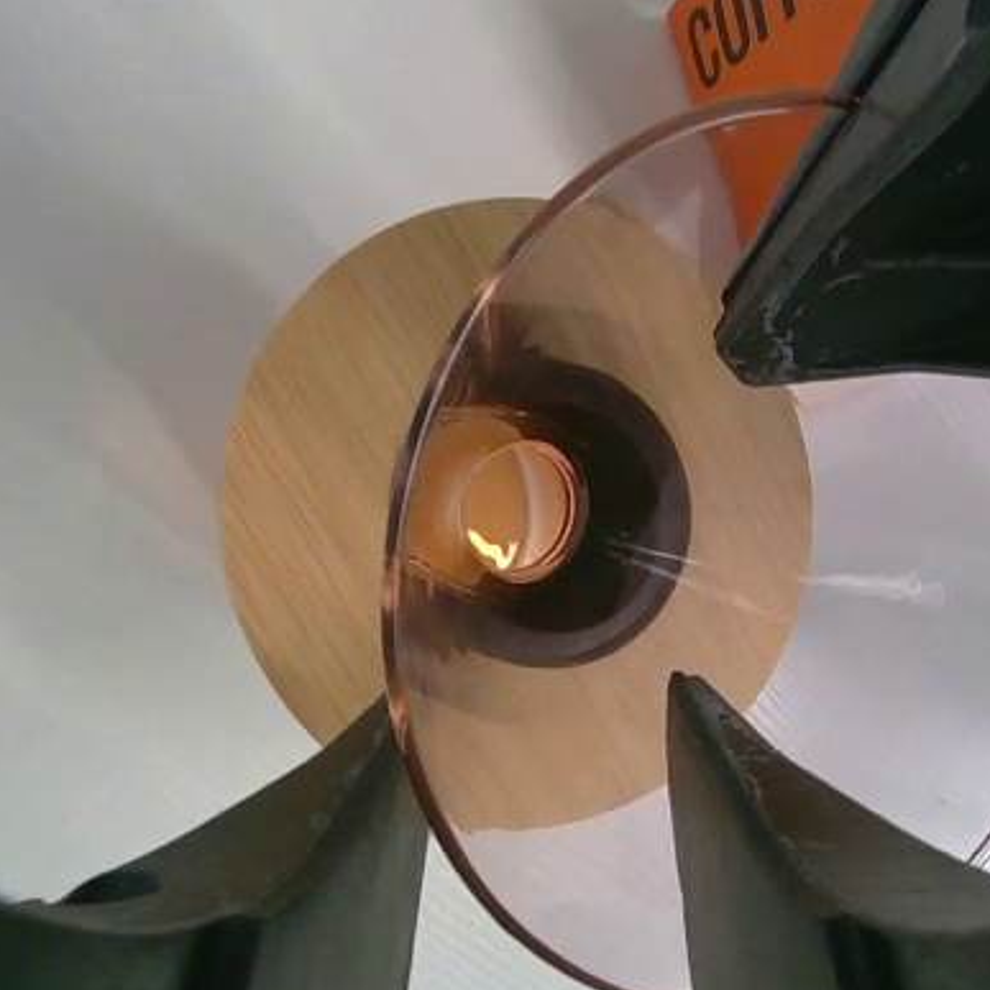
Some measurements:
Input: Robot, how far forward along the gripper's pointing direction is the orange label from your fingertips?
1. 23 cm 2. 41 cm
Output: 1
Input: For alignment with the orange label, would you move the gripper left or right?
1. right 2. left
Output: 1
